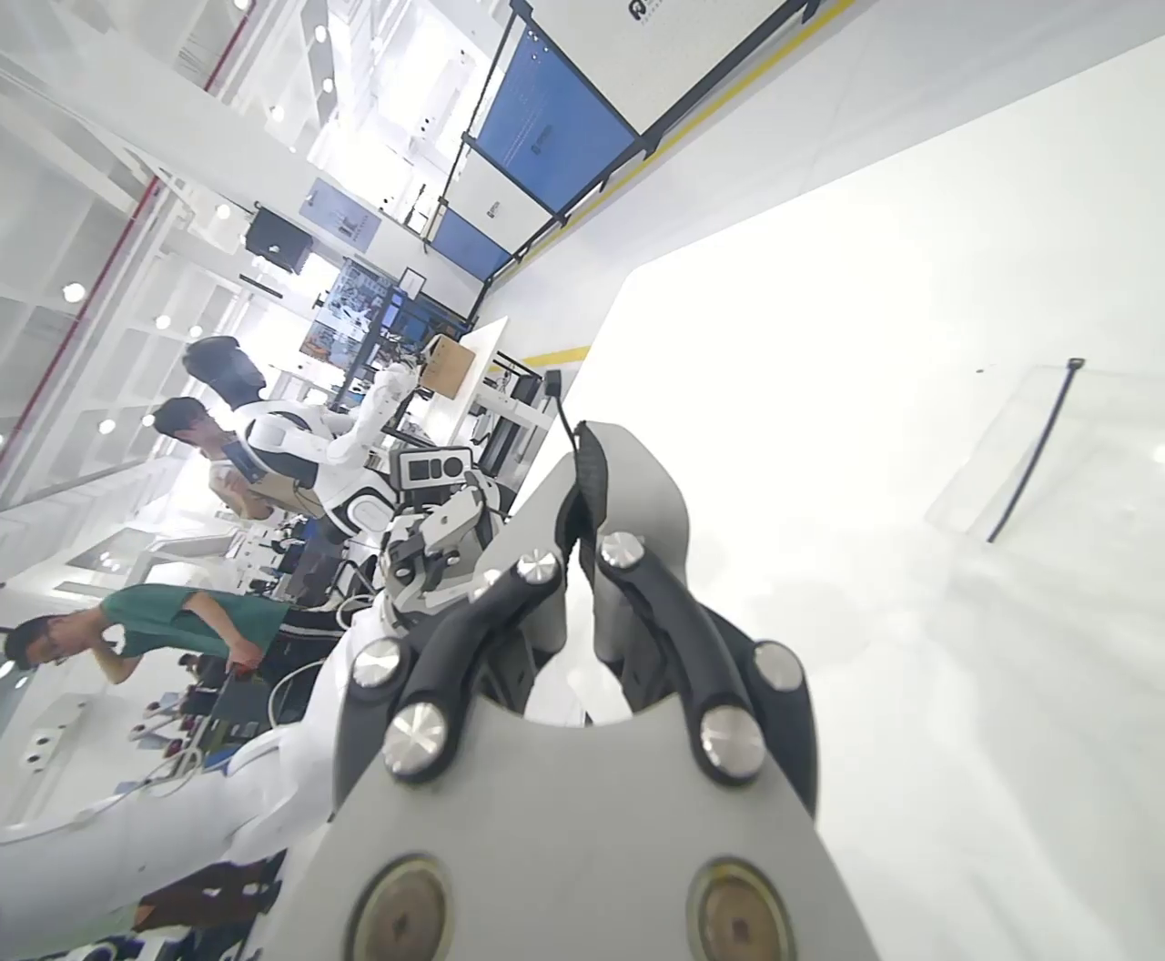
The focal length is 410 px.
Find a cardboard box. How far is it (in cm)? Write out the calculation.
Position in the image: (450, 361)
Edges: (432, 389), (456, 342)
Size in pixels = sqrt((456 - 432)^2 + (389 - 342)^2) = 53 px
Physical size: about 22.1 cm
Distance from the camera = focal length * physical size / size in pixels = 410 * 22.1 / 53 = 171.0 cm
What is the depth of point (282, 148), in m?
4.207
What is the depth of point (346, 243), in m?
4.719
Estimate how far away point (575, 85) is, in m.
2.533
